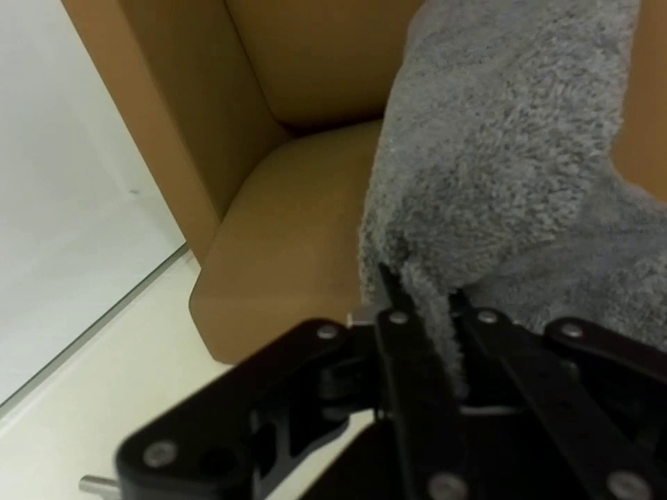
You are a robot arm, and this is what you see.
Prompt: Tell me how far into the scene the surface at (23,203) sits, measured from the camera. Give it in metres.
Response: Its depth is about 1.322 m.

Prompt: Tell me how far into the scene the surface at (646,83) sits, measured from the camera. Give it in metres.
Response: Its depth is about 0.506 m.

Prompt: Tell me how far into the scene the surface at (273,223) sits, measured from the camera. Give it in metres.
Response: Its depth is about 0.764 m.

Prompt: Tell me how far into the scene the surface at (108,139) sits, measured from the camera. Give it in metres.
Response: Its depth is about 1.562 m.

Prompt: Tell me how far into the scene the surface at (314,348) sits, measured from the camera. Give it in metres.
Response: Its depth is about 0.115 m.

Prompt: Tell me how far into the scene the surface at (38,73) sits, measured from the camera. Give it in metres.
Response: Its depth is about 1.369 m.

